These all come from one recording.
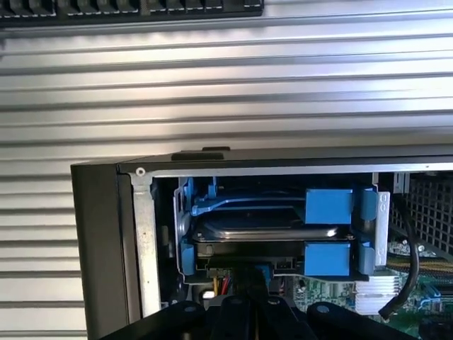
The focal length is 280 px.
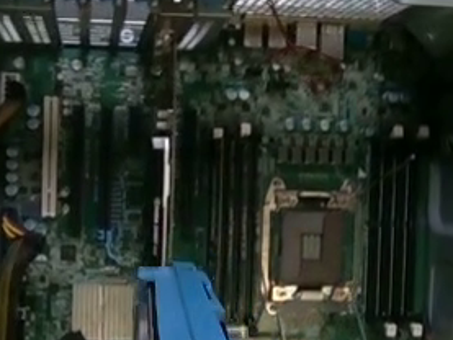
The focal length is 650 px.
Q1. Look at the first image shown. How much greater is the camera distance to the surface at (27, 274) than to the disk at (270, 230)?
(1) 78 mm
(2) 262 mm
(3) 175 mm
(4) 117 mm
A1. 3

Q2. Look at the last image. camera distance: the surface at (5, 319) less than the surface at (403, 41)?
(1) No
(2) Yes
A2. 2

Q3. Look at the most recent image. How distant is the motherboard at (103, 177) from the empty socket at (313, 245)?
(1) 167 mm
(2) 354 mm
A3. 1

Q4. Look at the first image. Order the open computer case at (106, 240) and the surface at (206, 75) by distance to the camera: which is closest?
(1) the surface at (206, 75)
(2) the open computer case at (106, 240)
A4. 2

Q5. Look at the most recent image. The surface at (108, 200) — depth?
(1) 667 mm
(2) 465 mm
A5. 2

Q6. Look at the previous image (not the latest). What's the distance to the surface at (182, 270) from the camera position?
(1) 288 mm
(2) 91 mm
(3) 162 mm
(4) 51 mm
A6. 3

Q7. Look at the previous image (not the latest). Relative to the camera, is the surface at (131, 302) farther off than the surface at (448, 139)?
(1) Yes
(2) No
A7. 2

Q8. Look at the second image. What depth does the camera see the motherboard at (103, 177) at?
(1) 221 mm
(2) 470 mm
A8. 2

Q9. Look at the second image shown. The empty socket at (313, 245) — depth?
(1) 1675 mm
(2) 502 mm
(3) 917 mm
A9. 2

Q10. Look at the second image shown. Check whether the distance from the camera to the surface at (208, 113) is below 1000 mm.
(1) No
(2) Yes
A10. 2

